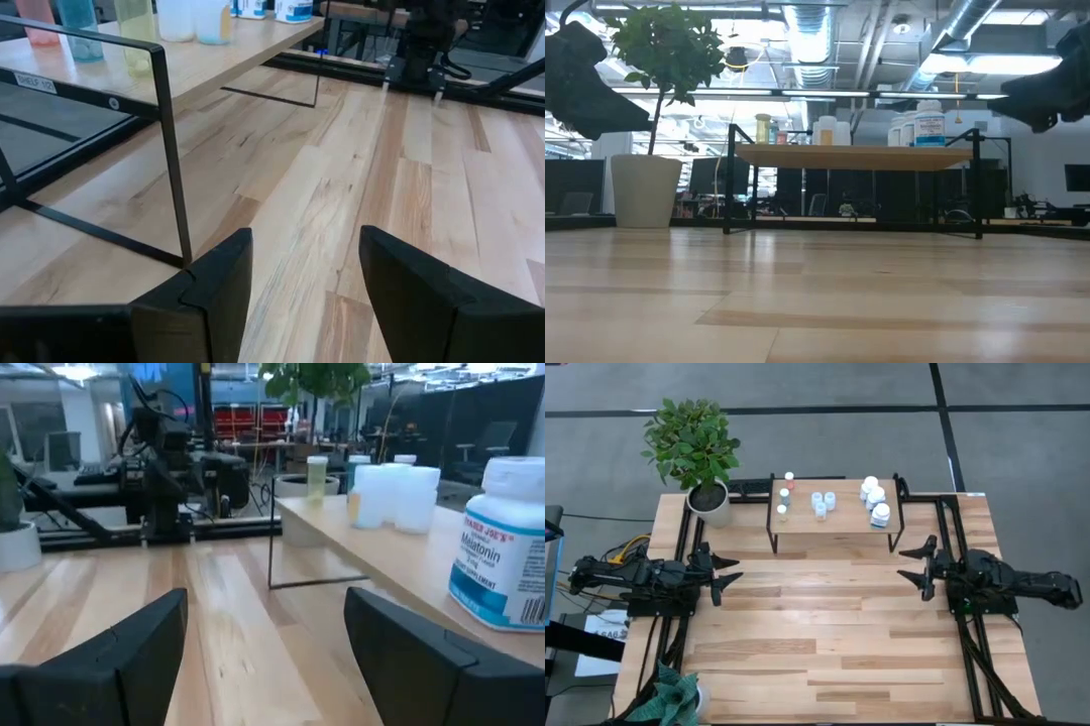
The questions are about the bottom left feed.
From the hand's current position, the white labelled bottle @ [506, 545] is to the right.
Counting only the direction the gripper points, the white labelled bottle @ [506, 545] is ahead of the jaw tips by 4.8 centimetres.
